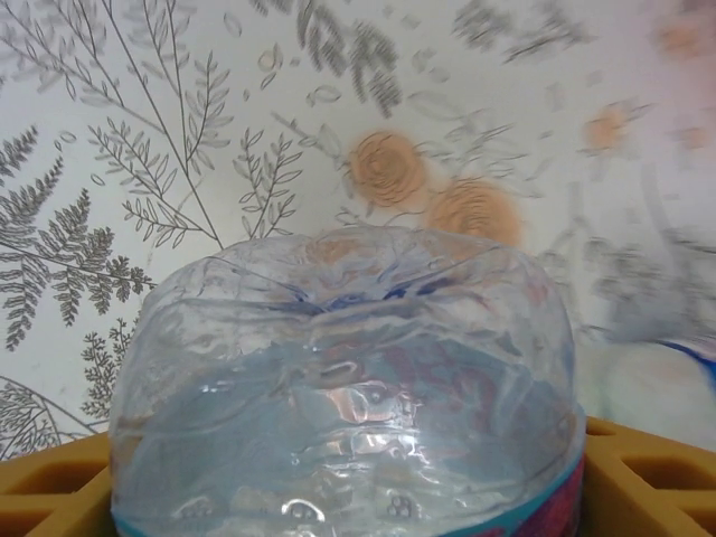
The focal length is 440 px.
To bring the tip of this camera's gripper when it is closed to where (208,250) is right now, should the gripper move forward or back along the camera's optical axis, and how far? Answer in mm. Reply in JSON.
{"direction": "forward", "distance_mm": 66}

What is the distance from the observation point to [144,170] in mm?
154

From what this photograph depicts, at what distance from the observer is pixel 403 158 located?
0.542ft

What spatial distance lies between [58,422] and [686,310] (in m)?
0.254

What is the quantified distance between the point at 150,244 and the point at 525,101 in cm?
15.0

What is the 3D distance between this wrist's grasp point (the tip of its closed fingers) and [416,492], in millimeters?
39

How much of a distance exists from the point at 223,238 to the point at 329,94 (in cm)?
6.5

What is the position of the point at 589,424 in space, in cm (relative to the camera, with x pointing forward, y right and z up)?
(8.4, 4.5, -3.0)

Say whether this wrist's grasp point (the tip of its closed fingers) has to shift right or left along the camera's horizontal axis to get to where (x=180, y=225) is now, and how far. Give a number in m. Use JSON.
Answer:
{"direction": "left", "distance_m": 0.064}

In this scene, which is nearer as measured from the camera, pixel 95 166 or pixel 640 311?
pixel 95 166

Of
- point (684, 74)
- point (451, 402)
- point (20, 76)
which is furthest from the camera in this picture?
point (684, 74)

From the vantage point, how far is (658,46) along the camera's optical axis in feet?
0.570

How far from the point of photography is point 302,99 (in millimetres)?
159

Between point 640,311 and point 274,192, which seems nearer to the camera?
point 274,192

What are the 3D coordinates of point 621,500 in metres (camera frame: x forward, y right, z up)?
(0.060, 0.037, -0.032)

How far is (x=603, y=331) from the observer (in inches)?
7.20

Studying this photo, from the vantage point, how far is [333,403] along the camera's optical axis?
63 mm

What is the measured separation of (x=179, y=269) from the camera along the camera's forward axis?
0.158m

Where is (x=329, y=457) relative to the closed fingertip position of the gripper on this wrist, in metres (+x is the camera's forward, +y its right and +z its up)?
(-0.035, -0.005, 0.010)

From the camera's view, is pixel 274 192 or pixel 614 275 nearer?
pixel 274 192

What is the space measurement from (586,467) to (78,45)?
186 millimetres

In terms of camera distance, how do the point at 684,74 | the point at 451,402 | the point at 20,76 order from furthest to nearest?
the point at 684,74, the point at 20,76, the point at 451,402

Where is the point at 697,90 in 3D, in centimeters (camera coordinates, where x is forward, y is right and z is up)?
(17.8, 14.0, 7.3)

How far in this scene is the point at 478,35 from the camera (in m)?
0.164

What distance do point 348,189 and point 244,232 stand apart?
0.041 meters

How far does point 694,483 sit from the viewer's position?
66 mm

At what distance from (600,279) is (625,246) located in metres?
0.017
